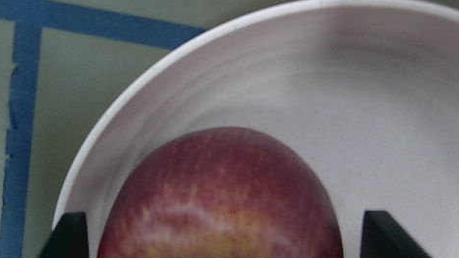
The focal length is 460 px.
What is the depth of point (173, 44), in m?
0.163
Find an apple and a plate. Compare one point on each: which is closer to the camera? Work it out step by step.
Apple: pixel (219, 251), depth ≈ 10.8 cm
Plate: pixel (373, 86), depth ≈ 15.8 cm
Depths: 10.8 < 15.8
Answer: apple
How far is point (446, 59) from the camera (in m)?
0.145
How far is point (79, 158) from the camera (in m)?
0.145
